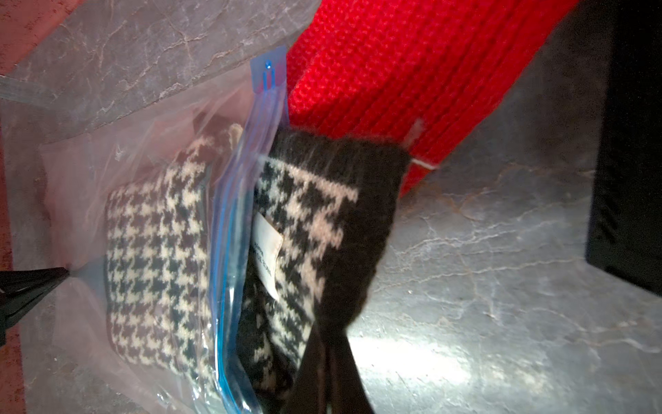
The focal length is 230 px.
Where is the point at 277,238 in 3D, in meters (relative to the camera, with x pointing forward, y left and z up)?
(0.120, 0.026, -0.016)

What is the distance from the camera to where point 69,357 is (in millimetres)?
354

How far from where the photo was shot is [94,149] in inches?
12.05

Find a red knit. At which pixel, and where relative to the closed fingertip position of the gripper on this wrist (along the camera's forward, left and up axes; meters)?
[394,65], offset (0.021, -0.033, 0.116)

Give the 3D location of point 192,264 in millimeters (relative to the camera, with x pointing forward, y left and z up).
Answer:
(166, 96, -39)

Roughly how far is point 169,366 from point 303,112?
231mm

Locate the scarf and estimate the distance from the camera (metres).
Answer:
(304, 215), 0.106 metres

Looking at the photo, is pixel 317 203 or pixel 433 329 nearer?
pixel 317 203

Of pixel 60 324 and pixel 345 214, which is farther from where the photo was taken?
pixel 60 324

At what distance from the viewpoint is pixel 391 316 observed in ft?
0.546

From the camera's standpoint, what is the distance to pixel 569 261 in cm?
12.6

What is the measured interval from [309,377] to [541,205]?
0.148m

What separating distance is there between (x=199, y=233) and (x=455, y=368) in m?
0.191

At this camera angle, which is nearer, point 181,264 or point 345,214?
point 345,214

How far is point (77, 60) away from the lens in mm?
324

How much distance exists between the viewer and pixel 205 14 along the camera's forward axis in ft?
0.721

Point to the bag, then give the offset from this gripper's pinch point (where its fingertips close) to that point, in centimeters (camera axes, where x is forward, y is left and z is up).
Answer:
(90, 179), offset (21.6, 31.9, 8.2)

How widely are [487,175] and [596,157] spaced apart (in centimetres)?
4.6

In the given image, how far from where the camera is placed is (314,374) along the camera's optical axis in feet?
0.222

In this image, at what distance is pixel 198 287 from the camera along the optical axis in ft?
0.528
